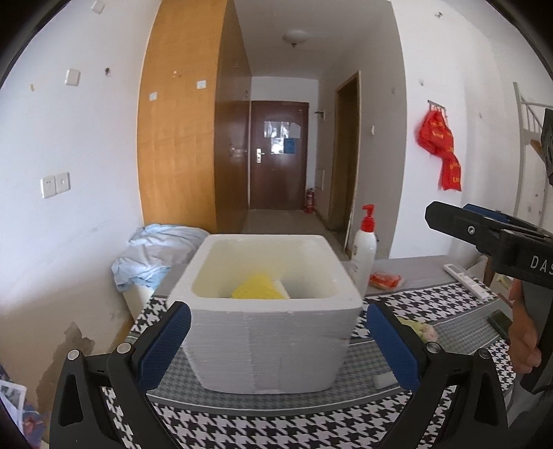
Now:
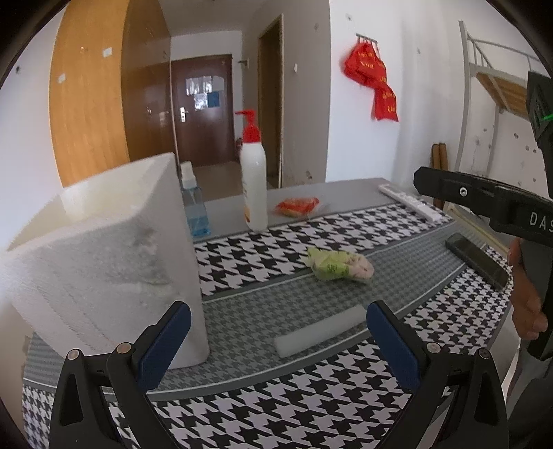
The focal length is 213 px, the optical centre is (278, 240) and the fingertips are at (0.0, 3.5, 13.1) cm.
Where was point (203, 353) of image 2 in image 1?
[330, 382]
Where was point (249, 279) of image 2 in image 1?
[354, 335]
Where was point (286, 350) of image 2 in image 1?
[380, 383]
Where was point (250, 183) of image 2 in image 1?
[361, 263]
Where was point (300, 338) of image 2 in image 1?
[389, 377]
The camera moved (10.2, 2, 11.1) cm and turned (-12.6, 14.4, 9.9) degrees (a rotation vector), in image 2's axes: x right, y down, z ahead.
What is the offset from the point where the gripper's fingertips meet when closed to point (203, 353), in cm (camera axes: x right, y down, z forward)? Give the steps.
Same point in image 1: (330, 382)
Lens distortion: too large to triangulate
Depth by eye ≈ 16.8 cm
Right of the camera ≈ -6.9 cm
Down from the camera ≈ 10.4 cm
Offset = (right, down, depth) − fingertips = (-6.9, 10.4, 16.8) − (0.0, 3.5, 13.1) = (-6.9, 6.9, 3.7) cm
If I closed now, would that point be between the fingertips? no
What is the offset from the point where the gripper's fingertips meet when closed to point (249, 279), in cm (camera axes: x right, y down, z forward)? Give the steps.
Same point in image 1: (354, 335)
Lens distortion: too large to triangulate
Depth by eye ≈ 27.4 cm
Right of the camera = (x − centre x) × depth ÷ focal length = (249 − 278) × 27.4 ÷ 213 = -3.7 cm
Down from the camera = (y − centre y) × depth ÷ focal length = (279 − 240) × 27.4 ÷ 213 = 5.0 cm
Offset = (right, down, depth) − fingertips = (-3.7, 5.0, 27.4) − (0.0, 3.5, 13.1) = (-3.7, 1.5, 14.3) cm
If I closed now, would that point be between the fingertips? no
